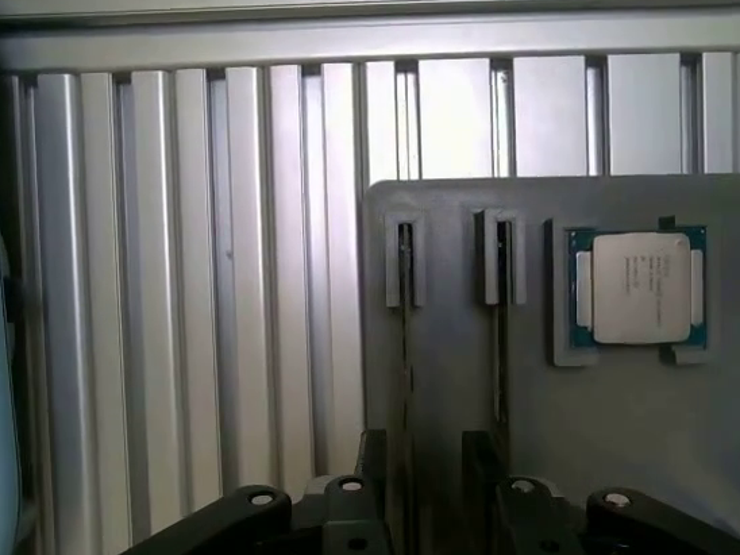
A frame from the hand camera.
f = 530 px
What depth would a depth sensor at the camera report for the grey holder at <602, 416>, in centimeters? Just the number.
21.3

In this picture, how far from the camera is the CPU chip at <638, 288>, in centimeters? Just the number.
19.9

I'd like to know the distance between the grey holder at <602, 416> and the CPU chip at <638, 288>. Answer in centimeters. Just the number.
5.5

